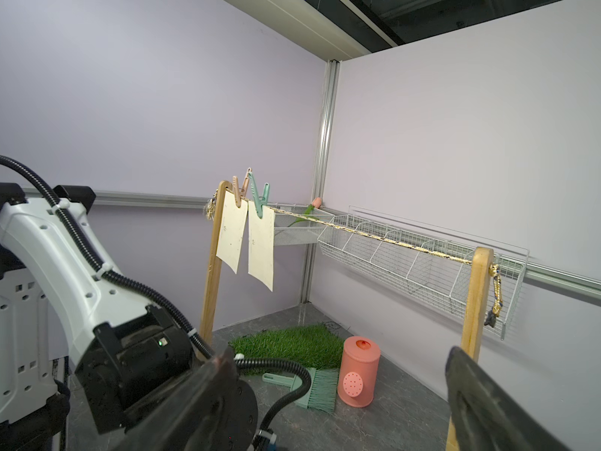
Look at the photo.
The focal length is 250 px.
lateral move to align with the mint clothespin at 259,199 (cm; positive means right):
-14.9
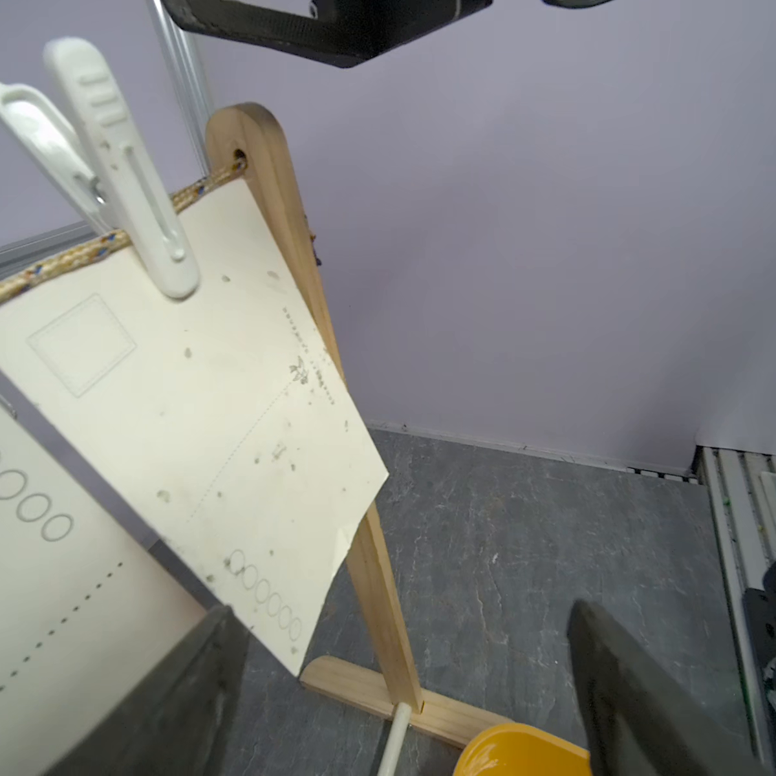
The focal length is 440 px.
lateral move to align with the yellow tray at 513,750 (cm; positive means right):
+9.1
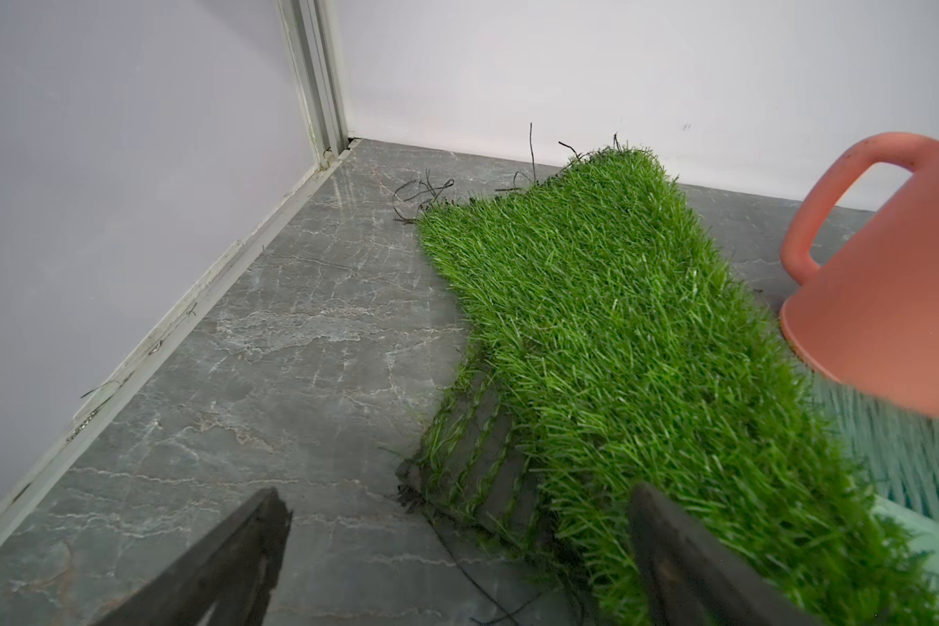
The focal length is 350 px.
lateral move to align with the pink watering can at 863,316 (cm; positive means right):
+22.4
